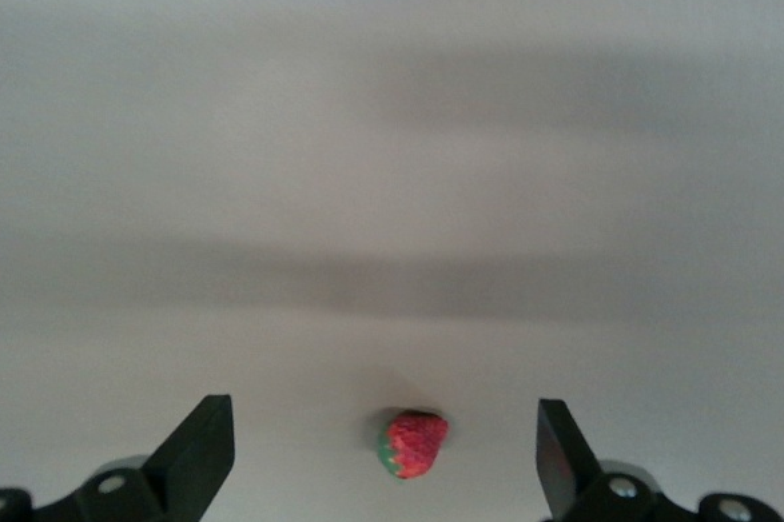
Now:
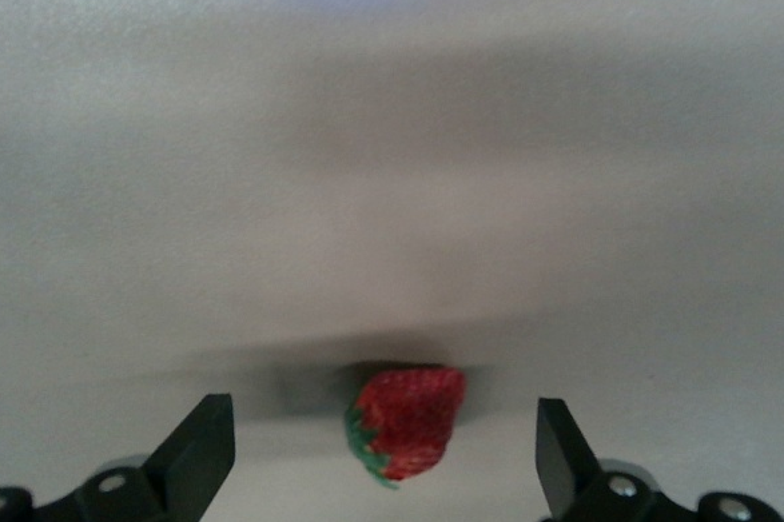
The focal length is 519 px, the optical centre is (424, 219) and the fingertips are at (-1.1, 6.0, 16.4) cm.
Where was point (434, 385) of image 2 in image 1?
[431, 428]
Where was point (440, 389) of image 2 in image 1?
[434, 431]
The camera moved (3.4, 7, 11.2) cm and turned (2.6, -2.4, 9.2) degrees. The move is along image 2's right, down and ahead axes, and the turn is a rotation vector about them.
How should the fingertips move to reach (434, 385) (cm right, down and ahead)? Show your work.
In image 1: (431, 428)
Lens distortion: small
Corrected for the turn = (431, 428) rotated by (-2.6, 2.4, -9.2) degrees = (489, 451)
Shift in y = 451 - 385 = 66 px
Pixels from centre = 451 - 219 = 232 px
Depth = (focal length * move down - pixels from centre * move ahead) / shift = (519 * 7 - 232 * 11.2) / 66 = (3633 - 2598.4) / 66 = 1034.6 / 66 = 15.7 cm
Right of the camera = (x - centre x) * depth / focal length = (434 - 424) * 15.7 / 519 = 0.3 cm
Down from the camera = (y - centre y) * depth / focal length = (385 - 219) * 15.7 / 519 = 5.0 cm
From the fingertips = (right, down, depth) - fingertips = (0.3, 5.0, 15.7) - (-1.1, 6.0, 16.4) = (1.4, -1.0, -0.7) cm
Between the fingers? maybe
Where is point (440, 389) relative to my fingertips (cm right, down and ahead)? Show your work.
In image 1: (434, 431)
Lens distortion: small
Corrected for the turn = (434, 431) rotated by (-2.6, 2.4, -9.2) degrees = (493, 453)
Shift in y = 453 - 389 = 64 px
Pixels from centre = 453 - 219 = 234 px
Depth = (focal length * move down - pixels from centre * move ahead) / shift = (519 * 7 - 234 * 11.2) / 64 = (3633 - 2620.8) / 64 = 1012.2 / 64 = 15.8 cm
Right of the camera = (x - centre x) * depth / focal length = (440 - 424) * 15.8 / 519 = 0.5 cm
Down from the camera = (y - centre y) * depth / focal length = (389 - 219) * 15.8 / 519 = 5.2 cm
From the fingertips = (right, down, depth) - fingertips = (0.5, 5.2, 15.8) - (-1.1, 6.0, 16.4) = (1.6, -0.8, -0.6) cm
Between the fingers? yes
